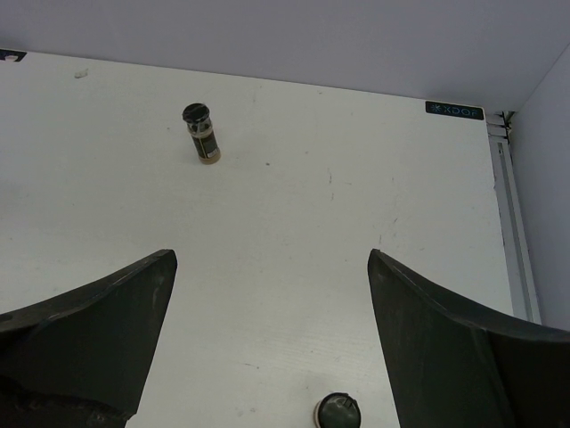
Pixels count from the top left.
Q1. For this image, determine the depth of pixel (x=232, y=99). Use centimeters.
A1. 69.0

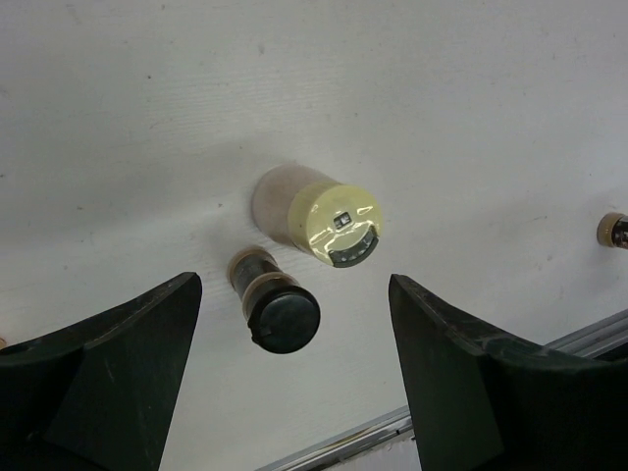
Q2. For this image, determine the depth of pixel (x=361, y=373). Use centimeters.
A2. 36.7

